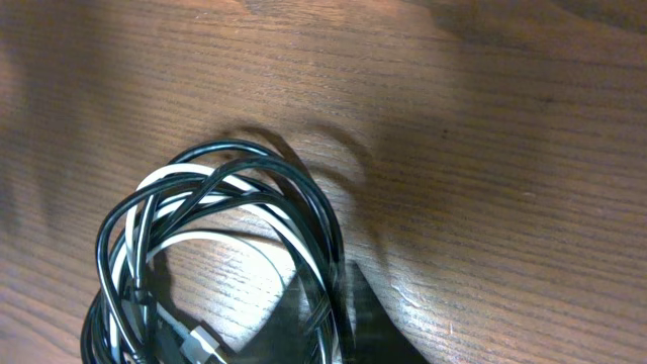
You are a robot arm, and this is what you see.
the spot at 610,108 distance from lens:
118 mm.
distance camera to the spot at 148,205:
134 mm.
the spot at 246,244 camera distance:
146 mm.
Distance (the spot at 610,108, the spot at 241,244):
154 mm.
